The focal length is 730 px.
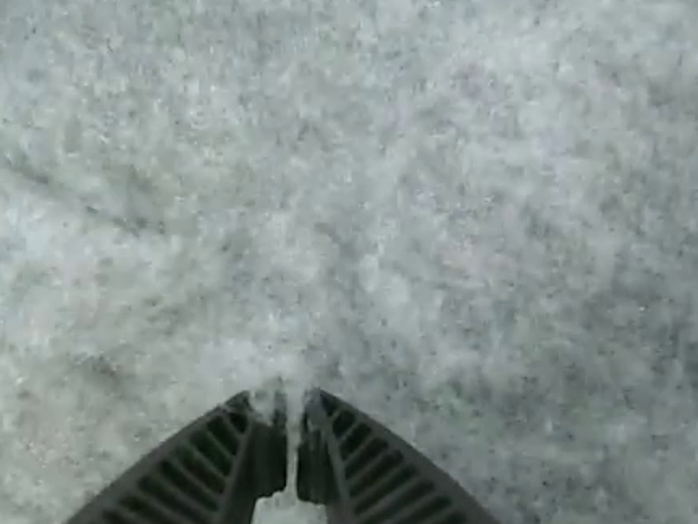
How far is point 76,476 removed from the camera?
127mm

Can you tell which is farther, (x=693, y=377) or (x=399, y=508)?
(x=693, y=377)

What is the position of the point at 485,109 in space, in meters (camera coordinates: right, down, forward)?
(0.026, -0.030, 0.143)

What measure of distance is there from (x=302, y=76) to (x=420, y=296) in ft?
0.161

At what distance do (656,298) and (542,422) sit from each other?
0.032 meters

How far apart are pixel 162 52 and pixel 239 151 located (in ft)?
0.083

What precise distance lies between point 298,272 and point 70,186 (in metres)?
0.047

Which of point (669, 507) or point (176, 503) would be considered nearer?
point (176, 503)

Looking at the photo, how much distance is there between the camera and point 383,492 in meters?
0.102

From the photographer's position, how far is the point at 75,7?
0.146 meters

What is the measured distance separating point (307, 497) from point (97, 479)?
38 mm

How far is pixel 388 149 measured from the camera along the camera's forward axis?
0.142 meters

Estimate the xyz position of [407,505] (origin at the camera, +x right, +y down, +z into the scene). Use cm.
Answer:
(0.8, 3.3, 9.9)

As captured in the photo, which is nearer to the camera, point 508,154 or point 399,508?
point 399,508

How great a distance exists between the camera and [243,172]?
0.463 ft

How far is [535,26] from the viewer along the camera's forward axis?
5.78 inches

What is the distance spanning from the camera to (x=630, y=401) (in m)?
0.133

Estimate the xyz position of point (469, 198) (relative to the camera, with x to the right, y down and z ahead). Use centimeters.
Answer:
(2.3, -1.2, 14.0)

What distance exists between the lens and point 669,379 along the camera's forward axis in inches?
5.24

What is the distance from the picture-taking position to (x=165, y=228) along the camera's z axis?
0.139m

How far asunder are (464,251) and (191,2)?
0.073m
